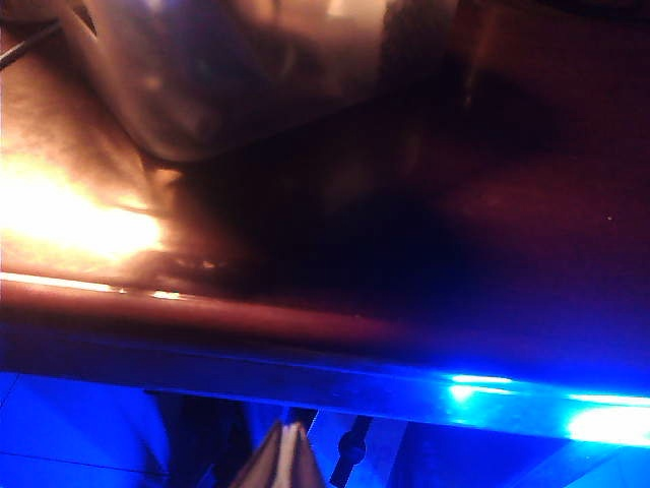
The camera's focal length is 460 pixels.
I'm checking: the surface at (94,369) further than 10 centimetres from the camera?
A. No
B. Yes
B. Yes
Could you tell me how far apart the surface at (438,292) and the surface at (480,251) really are?
A. 3 centimetres
B. 7 centimetres
C. 2 centimetres
A. 3 centimetres
farther from camera: the surface at (475,81) than the surface at (413,380)?
A. Yes
B. No
A. Yes
Distance of the surface at (480,251) from the lens?
A. 22 centimetres
B. 11 centimetres
C. 3 centimetres
D. 6 centimetres
A. 22 centimetres
Report the depth value at the surface at (438,292).
A. 53 centimetres
B. 20 centimetres
C. 85 centimetres
D. 32 centimetres
B. 20 centimetres
How far off is the surface at (11,114) from whoever took this picture?
A. 42 centimetres
B. 26 centimetres
B. 26 centimetres
distance from camera to the surface at (607,420)?
A. 4 centimetres
B. 9 centimetres
C. 19 centimetres
D. 2 centimetres
C. 19 centimetres
So how far is the surface at (413,380) from the surface at (475,81)?
A. 204 centimetres
B. 47 centimetres
C. 97 centimetres
D. 22 centimetres
D. 22 centimetres
